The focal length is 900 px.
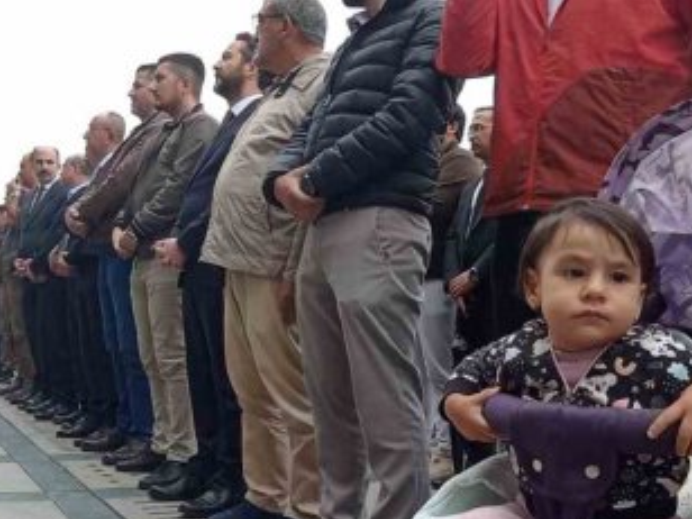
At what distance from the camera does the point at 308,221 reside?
10.1 ft

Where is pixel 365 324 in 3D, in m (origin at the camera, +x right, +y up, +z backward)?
(0.06, -0.21, -2.88)

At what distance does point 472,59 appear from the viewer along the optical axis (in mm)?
2731

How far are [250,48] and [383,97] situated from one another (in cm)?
204

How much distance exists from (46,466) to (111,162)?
1972 millimetres

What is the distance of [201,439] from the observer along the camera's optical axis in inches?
175

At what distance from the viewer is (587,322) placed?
5.65 ft

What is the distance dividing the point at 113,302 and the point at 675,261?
4294mm

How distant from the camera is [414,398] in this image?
9.52 feet

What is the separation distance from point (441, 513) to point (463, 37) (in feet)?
4.95

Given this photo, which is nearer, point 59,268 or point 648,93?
point 648,93

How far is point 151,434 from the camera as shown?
5.46 m

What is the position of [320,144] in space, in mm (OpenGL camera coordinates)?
(-93, 409, -3226)

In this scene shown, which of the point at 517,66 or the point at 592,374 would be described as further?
the point at 517,66

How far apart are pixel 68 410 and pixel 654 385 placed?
650 centimetres

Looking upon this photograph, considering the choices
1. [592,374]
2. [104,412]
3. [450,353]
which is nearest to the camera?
[592,374]

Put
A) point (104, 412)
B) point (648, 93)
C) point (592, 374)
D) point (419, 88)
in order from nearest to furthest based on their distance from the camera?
point (592, 374)
point (648, 93)
point (419, 88)
point (104, 412)

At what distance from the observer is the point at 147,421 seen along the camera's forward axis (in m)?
5.52

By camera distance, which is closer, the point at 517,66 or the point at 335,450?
the point at 517,66

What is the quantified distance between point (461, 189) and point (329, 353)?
2102mm

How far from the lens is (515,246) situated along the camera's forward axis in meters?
2.49

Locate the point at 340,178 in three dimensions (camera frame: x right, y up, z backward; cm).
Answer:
(-2, 26, -292)

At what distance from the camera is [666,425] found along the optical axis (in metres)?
1.38
